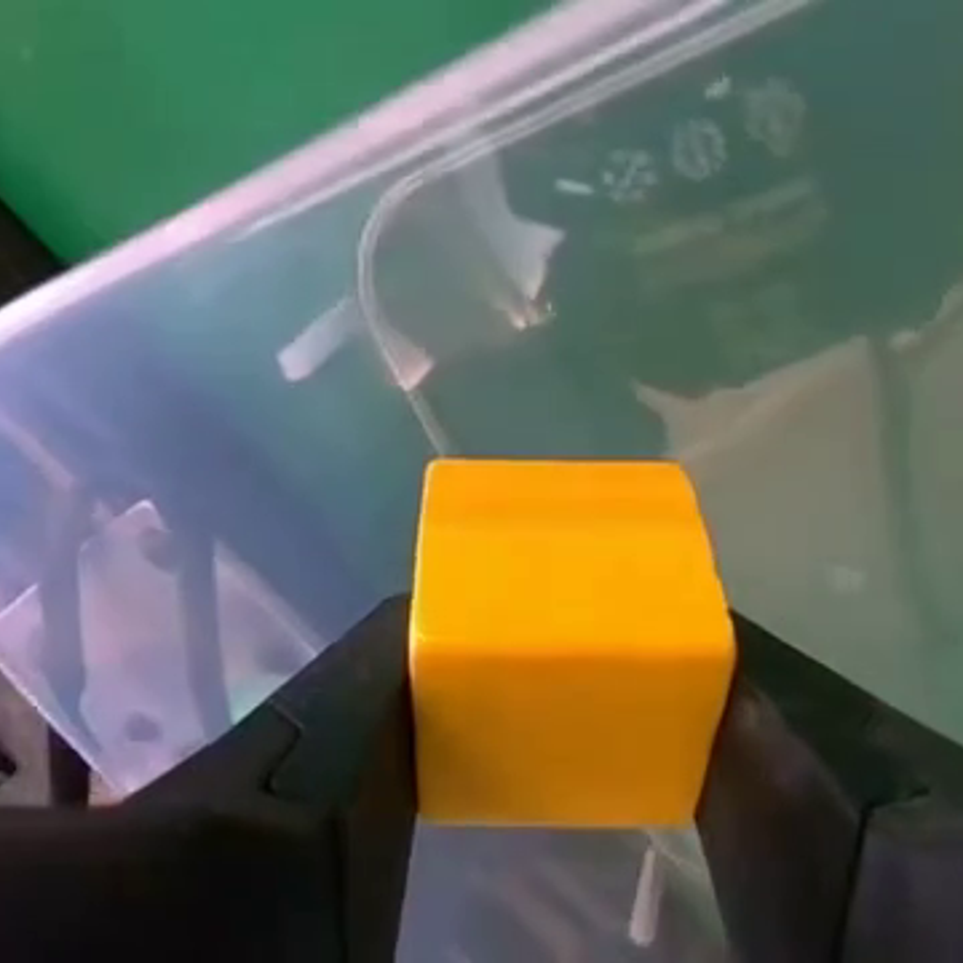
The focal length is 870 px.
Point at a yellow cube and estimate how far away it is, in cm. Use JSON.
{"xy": [568, 656], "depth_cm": 8.1}
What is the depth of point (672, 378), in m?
0.141
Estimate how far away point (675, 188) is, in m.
0.124
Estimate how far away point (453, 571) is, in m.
0.090
